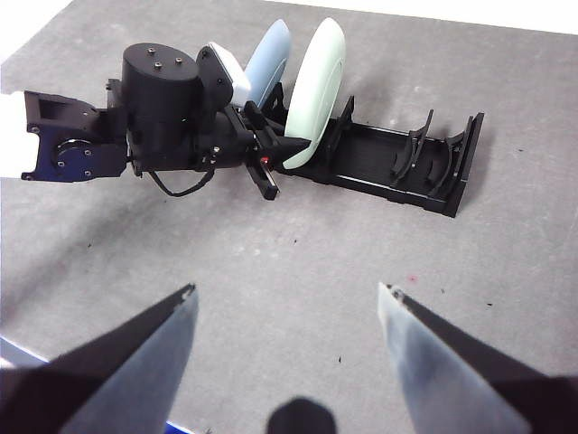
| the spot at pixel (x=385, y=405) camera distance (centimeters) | 43.3 |
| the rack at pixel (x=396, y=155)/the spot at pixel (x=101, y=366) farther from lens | rack at pixel (x=396, y=155) |
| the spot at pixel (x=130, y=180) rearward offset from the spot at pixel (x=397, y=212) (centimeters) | 8.9 |
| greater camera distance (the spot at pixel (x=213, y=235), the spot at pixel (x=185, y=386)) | spot at pixel (x=213, y=235) |
